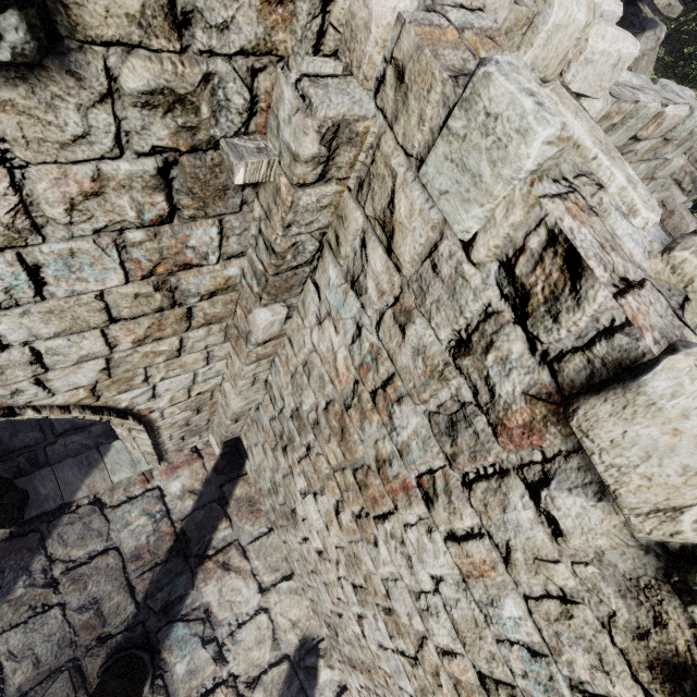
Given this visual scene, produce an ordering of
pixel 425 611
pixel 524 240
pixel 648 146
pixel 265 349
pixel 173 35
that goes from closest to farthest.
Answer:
pixel 524 240 → pixel 173 35 → pixel 425 611 → pixel 265 349 → pixel 648 146

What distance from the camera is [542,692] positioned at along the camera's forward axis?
71.6 inches

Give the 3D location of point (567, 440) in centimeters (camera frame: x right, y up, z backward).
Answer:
(81, -34, -129)

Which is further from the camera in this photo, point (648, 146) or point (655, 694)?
point (648, 146)

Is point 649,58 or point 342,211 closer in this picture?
point 342,211

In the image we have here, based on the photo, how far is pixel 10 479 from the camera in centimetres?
552

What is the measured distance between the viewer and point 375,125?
1.66 meters

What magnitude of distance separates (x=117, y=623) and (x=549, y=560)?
664cm

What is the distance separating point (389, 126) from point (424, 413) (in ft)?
4.75

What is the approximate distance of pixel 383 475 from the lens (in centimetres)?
255

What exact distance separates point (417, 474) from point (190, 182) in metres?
2.12

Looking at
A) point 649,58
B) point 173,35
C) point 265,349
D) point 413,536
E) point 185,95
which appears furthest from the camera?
point 649,58

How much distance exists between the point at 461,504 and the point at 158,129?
2.38 m

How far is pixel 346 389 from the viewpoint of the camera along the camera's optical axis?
8.65ft

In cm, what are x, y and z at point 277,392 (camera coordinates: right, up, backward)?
(-81, -50, -397)

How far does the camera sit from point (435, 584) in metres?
2.40

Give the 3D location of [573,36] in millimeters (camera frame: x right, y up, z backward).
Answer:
(1399, 1941, -2168)

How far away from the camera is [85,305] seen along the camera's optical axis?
7.12 ft

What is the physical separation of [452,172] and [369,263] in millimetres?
727

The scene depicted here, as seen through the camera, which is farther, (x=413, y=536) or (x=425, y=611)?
(x=425, y=611)

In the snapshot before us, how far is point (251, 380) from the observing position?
3969mm

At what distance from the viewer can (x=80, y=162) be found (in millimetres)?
1494

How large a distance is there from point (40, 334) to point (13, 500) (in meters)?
4.72
